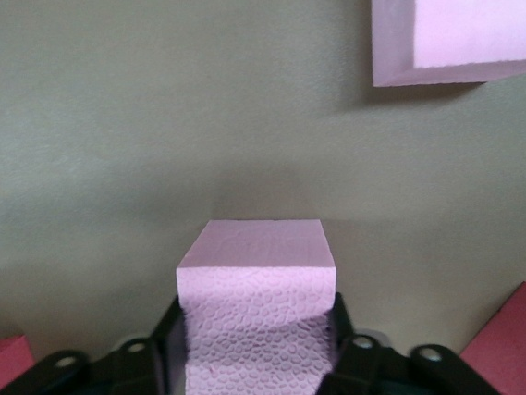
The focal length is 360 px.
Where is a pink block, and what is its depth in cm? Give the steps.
Pixel: (256, 279)
Edge pixels: (184, 309), (329, 309)
Apparent size = 329 - 184 = 145 px
Physical size ~ 5.4 cm
Distance from the camera = focal length * physical size / apparent size = 360 * 5.4 / 145 = 13.4 cm
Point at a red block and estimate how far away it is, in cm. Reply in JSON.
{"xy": [523, 351], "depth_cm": 17.3}
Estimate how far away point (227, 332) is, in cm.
13.4
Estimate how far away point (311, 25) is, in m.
0.177
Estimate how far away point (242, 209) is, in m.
0.191
